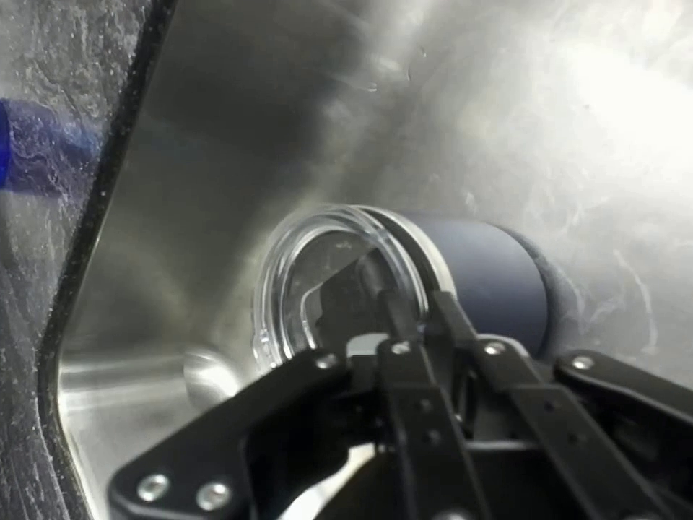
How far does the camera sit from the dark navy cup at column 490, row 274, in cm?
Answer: 21.4 centimeters.
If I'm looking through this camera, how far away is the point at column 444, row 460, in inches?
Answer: 3.2 inches.
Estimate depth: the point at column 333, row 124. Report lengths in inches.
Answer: 13.3 inches.
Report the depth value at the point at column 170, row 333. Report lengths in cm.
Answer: 38.8 centimeters.
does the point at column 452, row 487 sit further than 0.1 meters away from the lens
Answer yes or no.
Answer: No.
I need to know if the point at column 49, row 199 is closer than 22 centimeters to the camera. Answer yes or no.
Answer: No.
